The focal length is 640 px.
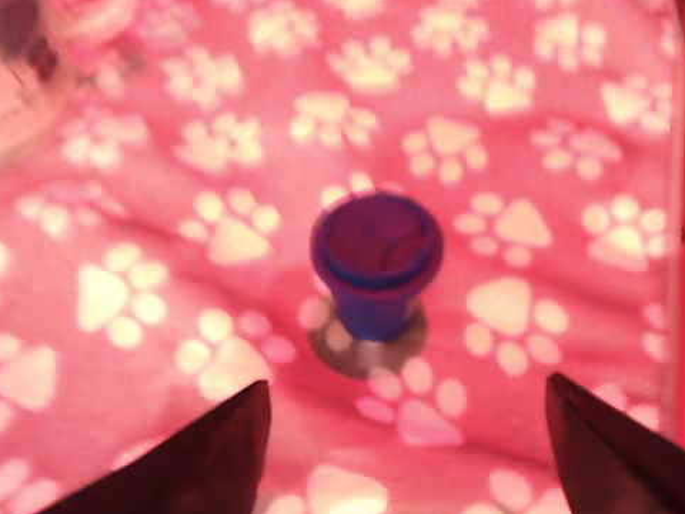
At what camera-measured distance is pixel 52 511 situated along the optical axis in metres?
0.083

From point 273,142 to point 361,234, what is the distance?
88 millimetres

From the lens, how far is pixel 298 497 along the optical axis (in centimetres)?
16.8

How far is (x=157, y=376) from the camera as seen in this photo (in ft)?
0.629

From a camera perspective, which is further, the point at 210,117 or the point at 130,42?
the point at 130,42

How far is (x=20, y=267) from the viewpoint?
21.5cm

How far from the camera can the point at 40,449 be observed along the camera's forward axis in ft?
0.598

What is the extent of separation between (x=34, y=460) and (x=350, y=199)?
111 mm

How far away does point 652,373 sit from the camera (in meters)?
0.188

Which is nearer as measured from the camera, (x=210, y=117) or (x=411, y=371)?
(x=411, y=371)

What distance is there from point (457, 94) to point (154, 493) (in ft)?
0.692

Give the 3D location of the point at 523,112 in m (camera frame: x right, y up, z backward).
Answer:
(0.072, 0.058, -0.252)

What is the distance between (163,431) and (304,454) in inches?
1.61

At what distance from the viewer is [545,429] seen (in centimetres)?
18.0

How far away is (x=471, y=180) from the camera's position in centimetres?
23.4

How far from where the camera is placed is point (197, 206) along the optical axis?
0.229 meters

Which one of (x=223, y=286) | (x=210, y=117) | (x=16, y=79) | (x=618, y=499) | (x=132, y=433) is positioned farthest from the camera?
(x=210, y=117)

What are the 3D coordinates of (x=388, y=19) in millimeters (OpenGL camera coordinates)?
(21, 107, -289)

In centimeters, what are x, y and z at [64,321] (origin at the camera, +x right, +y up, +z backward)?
(-8.5, -2.0, -20.5)

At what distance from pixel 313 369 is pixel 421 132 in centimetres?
10.8

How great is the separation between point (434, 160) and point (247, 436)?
15.3cm

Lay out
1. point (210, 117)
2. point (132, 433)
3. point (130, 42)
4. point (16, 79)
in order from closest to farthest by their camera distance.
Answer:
1. point (132, 433)
2. point (16, 79)
3. point (210, 117)
4. point (130, 42)

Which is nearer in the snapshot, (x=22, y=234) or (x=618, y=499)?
(x=618, y=499)
